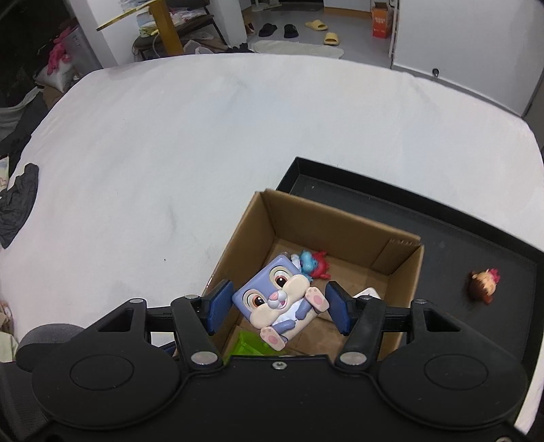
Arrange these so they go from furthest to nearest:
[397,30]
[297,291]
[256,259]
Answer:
1. [397,30]
2. [256,259]
3. [297,291]

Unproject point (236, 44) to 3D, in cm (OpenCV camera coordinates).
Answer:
(-30.3, -128.5, 145.7)

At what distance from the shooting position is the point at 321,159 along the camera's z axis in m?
0.36

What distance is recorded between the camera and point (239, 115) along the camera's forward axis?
0.44m

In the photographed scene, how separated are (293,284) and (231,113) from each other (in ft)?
1.36

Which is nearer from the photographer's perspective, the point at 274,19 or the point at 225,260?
the point at 225,260

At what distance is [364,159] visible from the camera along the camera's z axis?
1.152 ft

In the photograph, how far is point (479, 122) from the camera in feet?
1.19

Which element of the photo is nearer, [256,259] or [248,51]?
[256,259]

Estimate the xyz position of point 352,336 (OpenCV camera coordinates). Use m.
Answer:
(0.022, 0.033, 0.068)

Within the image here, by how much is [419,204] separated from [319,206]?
155 mm

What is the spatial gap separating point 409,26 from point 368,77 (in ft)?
3.14

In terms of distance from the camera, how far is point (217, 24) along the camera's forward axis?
4.071 feet

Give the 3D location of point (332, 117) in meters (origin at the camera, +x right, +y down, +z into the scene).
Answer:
(0.090, -0.187, 0.404)

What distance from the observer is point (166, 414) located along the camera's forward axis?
0.121ft

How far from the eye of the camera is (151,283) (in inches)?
11.79

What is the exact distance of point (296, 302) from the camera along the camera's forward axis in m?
0.12

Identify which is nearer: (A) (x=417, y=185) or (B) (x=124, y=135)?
(A) (x=417, y=185)

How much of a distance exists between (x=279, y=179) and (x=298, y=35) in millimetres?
1796

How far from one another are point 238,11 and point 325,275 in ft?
6.17

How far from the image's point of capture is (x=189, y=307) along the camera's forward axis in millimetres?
87

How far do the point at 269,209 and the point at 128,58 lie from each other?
5.504 ft

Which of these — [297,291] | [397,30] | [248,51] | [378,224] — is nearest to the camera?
[297,291]
